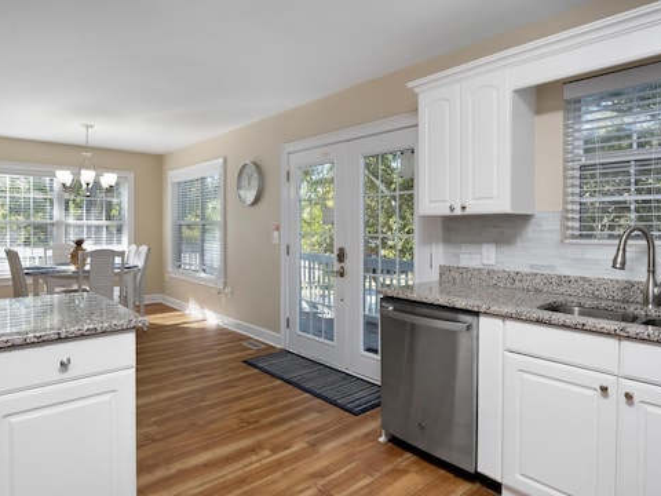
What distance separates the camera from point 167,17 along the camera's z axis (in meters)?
2.58

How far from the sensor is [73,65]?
3.38 meters

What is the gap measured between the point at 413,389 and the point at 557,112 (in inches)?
66.8

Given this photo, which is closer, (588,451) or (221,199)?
(588,451)

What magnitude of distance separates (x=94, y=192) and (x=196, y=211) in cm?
164

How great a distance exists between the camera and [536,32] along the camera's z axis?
8.09 feet

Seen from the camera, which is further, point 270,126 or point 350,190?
point 270,126

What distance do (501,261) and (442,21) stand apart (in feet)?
4.71

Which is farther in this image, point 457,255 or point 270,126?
point 270,126

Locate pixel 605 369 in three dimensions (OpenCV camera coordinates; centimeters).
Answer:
(104, 46, 161)

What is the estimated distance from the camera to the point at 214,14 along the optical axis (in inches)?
99.7

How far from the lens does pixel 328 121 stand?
3903 millimetres

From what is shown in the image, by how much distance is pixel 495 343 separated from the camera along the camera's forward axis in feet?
6.49

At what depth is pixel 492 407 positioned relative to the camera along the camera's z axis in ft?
6.55

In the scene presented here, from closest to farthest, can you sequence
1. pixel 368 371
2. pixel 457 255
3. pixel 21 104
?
pixel 457 255 → pixel 368 371 → pixel 21 104

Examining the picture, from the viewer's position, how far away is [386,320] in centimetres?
248

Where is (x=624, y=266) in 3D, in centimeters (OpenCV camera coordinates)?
(130, 8, 187)

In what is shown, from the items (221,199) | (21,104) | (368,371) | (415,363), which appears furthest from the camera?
(221,199)

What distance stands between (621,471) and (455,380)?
0.75m

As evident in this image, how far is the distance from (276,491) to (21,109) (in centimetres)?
455

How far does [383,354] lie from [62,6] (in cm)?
259

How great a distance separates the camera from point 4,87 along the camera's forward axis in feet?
13.0

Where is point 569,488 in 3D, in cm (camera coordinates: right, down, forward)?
(97, 97, 172)
